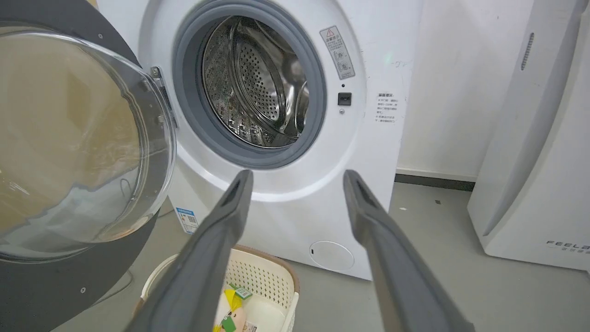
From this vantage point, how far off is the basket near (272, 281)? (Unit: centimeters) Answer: 53.0 centimeters.
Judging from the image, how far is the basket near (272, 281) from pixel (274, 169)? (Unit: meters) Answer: 0.264 meters.
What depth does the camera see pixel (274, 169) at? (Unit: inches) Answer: 20.4 inches.
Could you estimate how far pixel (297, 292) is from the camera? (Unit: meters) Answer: 0.430 meters.
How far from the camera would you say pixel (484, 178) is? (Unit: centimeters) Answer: 67.1 centimeters.
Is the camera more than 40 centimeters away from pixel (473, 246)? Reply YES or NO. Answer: YES.
